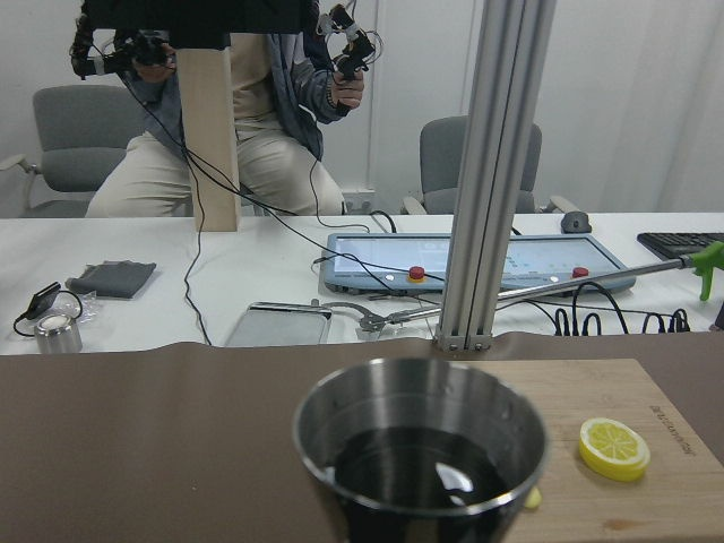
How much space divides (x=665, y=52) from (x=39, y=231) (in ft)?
8.320

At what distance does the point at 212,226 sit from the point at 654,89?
219.8 cm

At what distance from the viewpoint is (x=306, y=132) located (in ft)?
5.069

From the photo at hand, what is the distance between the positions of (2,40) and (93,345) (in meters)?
1.915

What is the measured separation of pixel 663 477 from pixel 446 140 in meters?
1.462

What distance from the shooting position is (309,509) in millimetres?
460

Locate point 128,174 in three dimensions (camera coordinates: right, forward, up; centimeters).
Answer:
(-61.0, 137.0, 26.0)

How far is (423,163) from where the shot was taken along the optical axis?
1.827 m

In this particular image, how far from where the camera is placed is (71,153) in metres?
2.115

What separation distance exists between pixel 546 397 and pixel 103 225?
105.7cm

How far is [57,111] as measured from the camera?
81.19 inches

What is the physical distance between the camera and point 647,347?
2.245ft

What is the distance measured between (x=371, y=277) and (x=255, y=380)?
411 mm

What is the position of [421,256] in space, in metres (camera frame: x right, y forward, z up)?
(0.118, 1.060, 0.037)

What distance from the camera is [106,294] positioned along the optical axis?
942 millimetres

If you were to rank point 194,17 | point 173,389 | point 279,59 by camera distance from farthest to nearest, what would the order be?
point 279,59
point 194,17
point 173,389

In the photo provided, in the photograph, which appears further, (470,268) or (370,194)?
(370,194)

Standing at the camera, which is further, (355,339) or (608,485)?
(355,339)

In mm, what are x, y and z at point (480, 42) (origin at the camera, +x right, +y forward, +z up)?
(107, 478, 211)

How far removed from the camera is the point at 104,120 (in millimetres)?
2104

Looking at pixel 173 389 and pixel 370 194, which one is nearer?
pixel 173 389

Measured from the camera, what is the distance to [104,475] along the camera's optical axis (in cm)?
48.4

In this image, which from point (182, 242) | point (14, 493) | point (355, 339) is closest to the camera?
point (14, 493)
